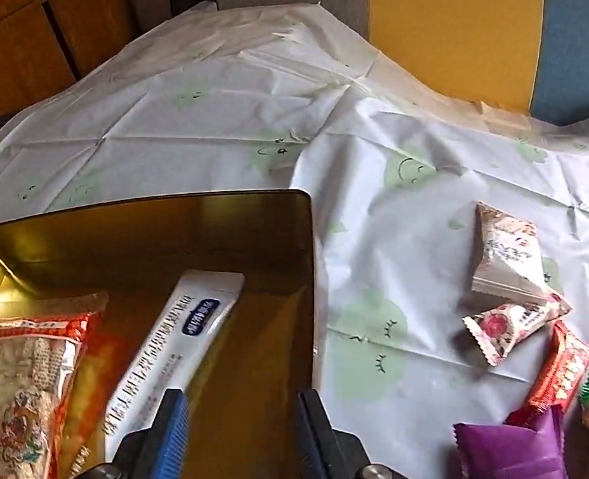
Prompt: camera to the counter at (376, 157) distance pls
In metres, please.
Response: 0.301 m

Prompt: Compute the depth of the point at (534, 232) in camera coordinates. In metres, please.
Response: 0.246 m

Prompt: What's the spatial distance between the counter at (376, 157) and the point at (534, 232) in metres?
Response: 0.134 m

